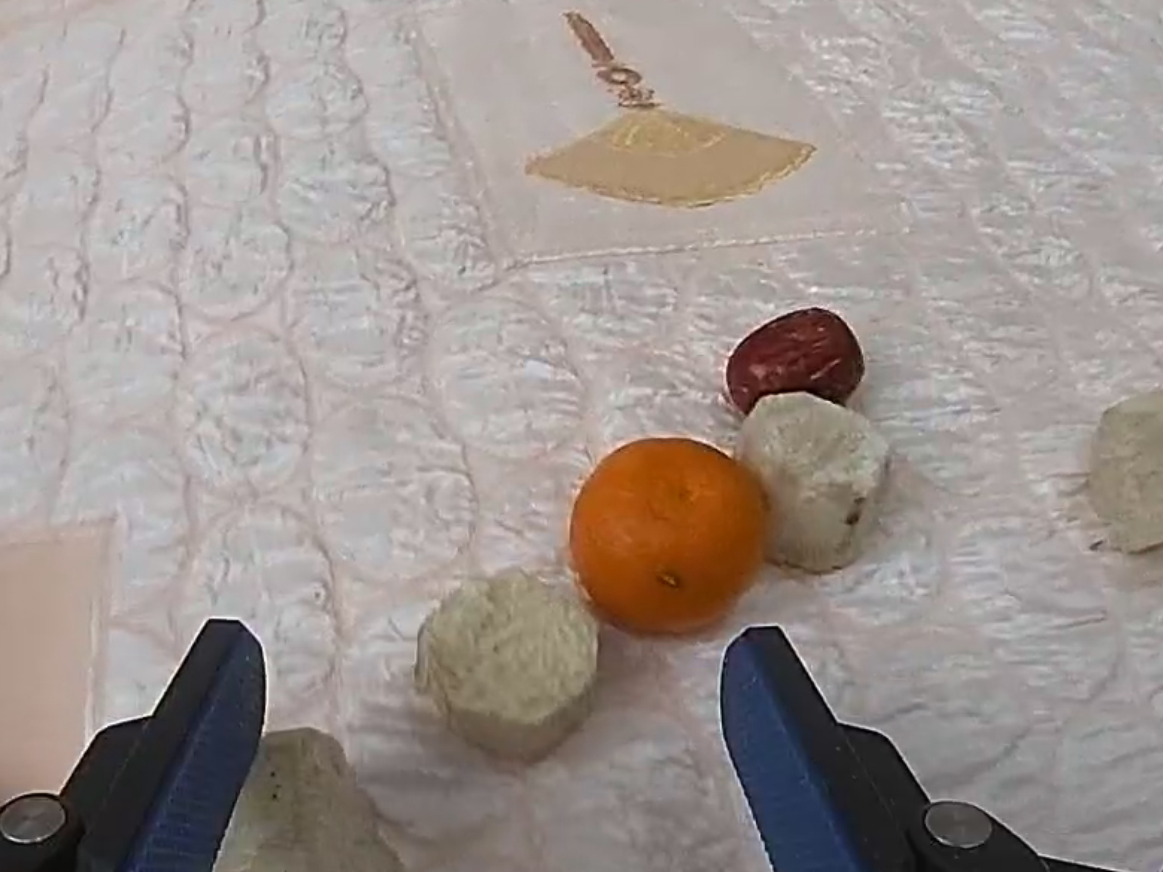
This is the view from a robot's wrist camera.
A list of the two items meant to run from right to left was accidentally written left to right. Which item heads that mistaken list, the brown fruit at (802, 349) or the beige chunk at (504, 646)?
the beige chunk
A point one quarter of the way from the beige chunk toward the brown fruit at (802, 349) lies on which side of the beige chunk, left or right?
right
